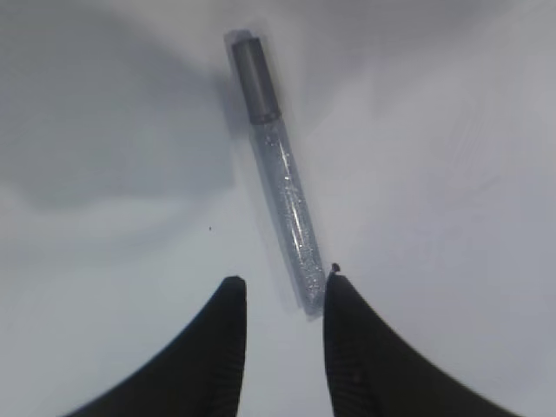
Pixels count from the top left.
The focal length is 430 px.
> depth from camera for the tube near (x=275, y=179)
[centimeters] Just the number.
18.6
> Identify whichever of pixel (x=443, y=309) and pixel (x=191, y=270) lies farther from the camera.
pixel (x=443, y=309)
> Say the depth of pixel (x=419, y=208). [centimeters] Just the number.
20.4
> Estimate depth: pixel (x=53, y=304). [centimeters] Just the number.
18.3
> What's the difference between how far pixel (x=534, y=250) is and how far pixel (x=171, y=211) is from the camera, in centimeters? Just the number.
3.9
